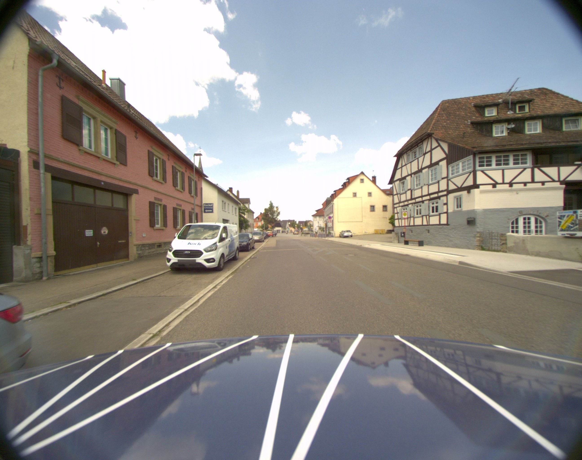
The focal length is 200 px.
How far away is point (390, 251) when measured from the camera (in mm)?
15032

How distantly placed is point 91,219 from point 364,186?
4340 cm

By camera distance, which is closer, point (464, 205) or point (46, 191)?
point (46, 191)

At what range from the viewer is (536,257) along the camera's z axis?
9.36 metres

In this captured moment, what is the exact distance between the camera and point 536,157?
13489mm

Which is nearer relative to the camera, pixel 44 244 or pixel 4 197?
pixel 4 197

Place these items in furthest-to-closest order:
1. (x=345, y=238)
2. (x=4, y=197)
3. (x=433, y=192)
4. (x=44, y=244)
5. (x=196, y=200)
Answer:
(x=345, y=238) > (x=196, y=200) > (x=433, y=192) > (x=44, y=244) > (x=4, y=197)

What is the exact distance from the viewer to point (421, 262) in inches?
408

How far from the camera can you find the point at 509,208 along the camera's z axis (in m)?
12.2

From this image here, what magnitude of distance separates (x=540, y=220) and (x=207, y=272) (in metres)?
18.6

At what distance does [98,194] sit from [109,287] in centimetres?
556

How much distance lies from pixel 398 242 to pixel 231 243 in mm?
18014

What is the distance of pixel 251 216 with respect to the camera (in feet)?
187

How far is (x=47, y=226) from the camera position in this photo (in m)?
6.80

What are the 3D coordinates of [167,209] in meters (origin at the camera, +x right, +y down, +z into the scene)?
(-8.80, -1.63, 14.47)

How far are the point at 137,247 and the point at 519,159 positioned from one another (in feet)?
74.1

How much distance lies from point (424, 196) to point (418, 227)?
2687 mm

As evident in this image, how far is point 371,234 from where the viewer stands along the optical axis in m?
39.1

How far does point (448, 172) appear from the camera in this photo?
14.4 metres

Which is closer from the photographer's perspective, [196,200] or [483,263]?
[483,263]

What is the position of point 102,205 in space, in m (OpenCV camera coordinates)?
(-9.97, -1.41, 10.72)

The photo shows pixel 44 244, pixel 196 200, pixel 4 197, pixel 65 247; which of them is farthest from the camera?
pixel 196 200

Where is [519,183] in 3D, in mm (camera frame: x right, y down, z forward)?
(13412, -2890, 12031)
